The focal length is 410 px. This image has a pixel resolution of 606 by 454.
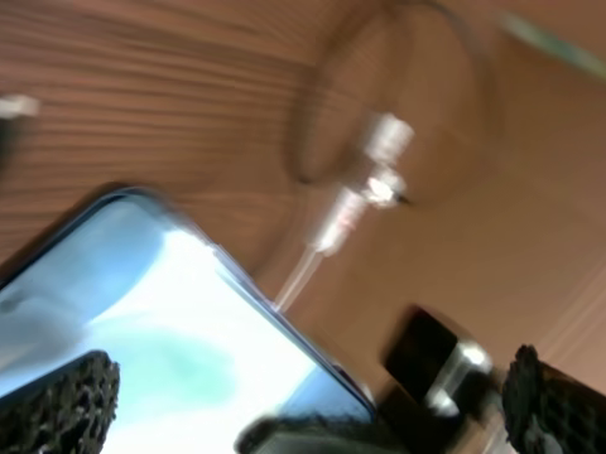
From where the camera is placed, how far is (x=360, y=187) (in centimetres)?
51.9

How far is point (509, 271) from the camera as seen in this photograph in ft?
2.716

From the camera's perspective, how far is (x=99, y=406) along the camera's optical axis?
8.9 centimetres

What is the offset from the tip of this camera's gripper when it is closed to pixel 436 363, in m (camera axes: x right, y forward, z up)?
(0.067, 0.115, -0.037)

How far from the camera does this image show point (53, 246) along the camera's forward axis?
0.223 metres

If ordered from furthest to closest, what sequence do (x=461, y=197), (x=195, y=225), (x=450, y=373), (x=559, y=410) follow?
(x=461, y=197)
(x=195, y=225)
(x=450, y=373)
(x=559, y=410)

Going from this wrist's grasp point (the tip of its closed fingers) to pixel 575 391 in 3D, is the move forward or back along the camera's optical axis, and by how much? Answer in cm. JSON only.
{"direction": "back", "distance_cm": 2.3}

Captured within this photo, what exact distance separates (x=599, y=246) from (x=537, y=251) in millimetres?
106

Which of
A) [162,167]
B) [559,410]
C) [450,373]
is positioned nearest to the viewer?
[559,410]

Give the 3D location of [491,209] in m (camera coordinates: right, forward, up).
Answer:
(0.390, 0.833, 0.035)

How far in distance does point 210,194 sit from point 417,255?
0.679 meters

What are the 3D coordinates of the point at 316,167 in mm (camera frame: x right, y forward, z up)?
(15, 447, 65)

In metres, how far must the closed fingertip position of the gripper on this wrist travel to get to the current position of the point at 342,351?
0.952

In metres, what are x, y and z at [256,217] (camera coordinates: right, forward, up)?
(-0.045, 0.407, 0.009)

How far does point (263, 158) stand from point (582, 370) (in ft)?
2.646

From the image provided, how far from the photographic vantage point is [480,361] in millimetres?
200

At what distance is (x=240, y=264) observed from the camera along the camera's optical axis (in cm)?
43.9

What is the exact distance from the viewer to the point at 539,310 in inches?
31.86

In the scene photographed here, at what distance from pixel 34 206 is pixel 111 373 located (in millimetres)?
142

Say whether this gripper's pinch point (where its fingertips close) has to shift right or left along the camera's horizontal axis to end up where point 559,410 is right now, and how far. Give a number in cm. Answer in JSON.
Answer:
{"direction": "right", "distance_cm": 4.6}

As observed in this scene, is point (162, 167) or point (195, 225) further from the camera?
point (195, 225)

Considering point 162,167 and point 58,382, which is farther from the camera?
point 162,167

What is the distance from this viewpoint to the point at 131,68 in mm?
197

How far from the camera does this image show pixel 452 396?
0.199m

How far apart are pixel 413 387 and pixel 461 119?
753 mm

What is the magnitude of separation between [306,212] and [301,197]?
1.70 inches

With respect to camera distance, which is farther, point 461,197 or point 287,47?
point 461,197
